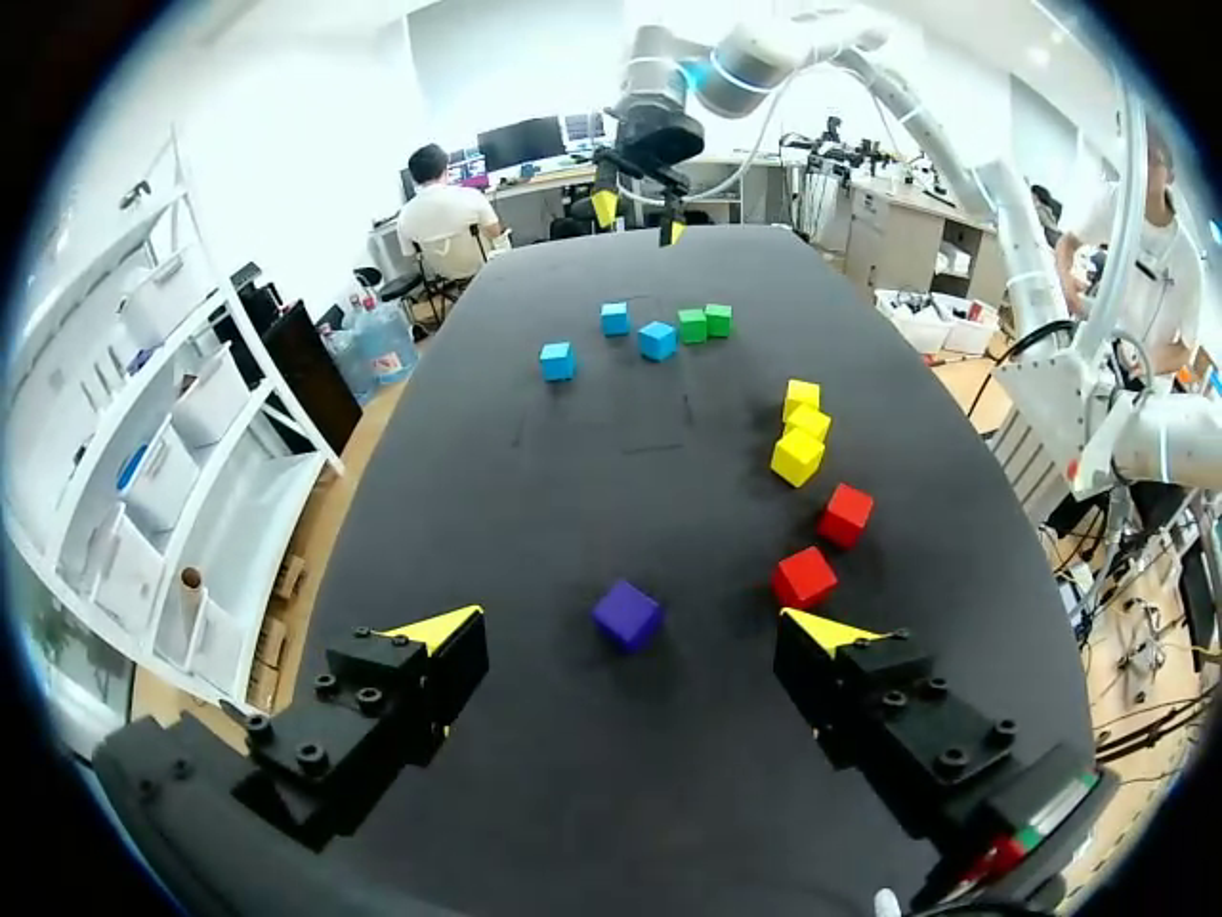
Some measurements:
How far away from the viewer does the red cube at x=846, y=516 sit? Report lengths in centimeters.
Approximately 25.2 centimeters.
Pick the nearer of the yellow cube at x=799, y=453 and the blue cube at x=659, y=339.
The yellow cube is in front.
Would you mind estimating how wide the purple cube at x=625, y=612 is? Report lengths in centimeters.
I'd put it at 3.7 centimeters.
